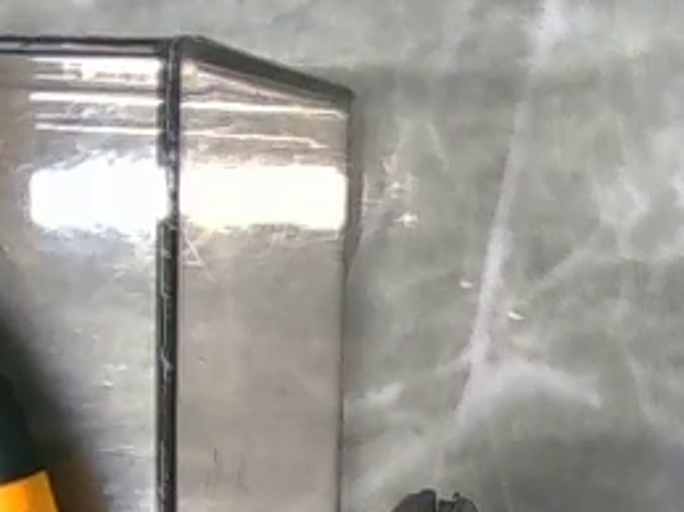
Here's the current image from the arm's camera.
I'm trying to figure out how much farther back the spot at (101, 141) is than the spot at (677, 223). Any idea, in centimeters? Digits only.
=> 2.8
How far does the spot at (608, 502) lie from the point of view of this shot, in centimeters? Digits only.
=> 16.5
The spot at (492, 304) — depth, in centimeters? Digits only.
=> 16.8
Tell me how far into the scene the spot at (624, 249) sits, measured from the camera. (in centimeters) Digits only.
=> 16.1
Need depth of the spot at (487, 40) from the camera. (in centimeters) Digits only.
=> 16.5
Camera-to-spot at (540, 281) range, in centimeters? Digits only.
=> 16.5
How far is the spot at (492, 304) away from the spot at (624, 249), in centimeters? Digits only.
=> 2.3
